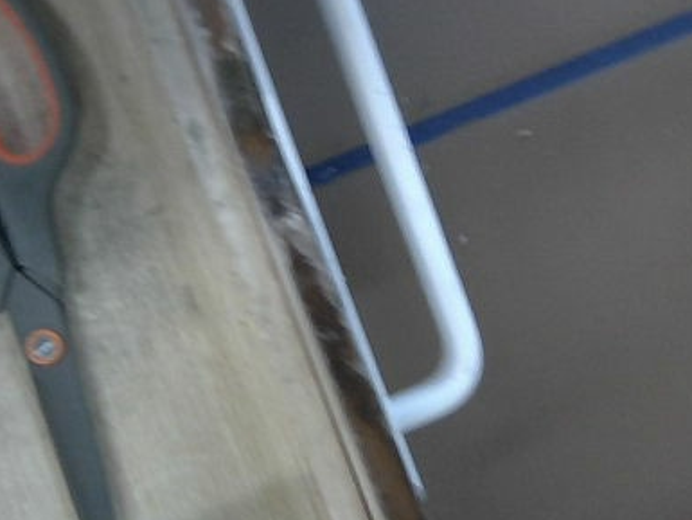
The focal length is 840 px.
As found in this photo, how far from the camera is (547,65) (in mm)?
369

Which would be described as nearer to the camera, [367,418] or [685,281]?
[367,418]

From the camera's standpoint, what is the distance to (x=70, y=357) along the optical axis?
9.67 inches

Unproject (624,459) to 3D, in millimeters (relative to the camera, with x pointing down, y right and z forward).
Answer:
(88, 123, 377)

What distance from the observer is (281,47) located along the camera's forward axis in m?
0.364

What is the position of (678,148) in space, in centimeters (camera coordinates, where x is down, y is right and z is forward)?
(-4.8, 14.3, 37.3)

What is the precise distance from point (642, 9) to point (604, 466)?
200mm

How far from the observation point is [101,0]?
0.822ft

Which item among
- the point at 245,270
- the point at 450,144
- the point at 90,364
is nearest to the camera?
the point at 245,270

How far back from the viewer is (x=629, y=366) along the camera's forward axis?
37.6cm

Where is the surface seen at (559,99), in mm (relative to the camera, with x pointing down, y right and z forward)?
(-69, 92, 370)

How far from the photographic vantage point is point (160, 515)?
25.3cm

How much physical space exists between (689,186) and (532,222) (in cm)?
6.9

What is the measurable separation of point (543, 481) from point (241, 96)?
0.251m

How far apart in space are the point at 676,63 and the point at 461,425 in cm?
18.2

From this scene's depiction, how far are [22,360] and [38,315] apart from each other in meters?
0.016

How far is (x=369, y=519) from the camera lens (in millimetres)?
217

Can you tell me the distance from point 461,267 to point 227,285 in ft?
0.472

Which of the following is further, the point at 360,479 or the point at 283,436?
the point at 283,436

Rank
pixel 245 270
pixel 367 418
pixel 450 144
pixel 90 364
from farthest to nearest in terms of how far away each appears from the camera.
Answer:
1. pixel 450 144
2. pixel 90 364
3. pixel 245 270
4. pixel 367 418

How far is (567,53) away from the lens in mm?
369

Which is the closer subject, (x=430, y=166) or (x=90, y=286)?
(x=90, y=286)

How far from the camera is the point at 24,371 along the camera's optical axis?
24.7cm
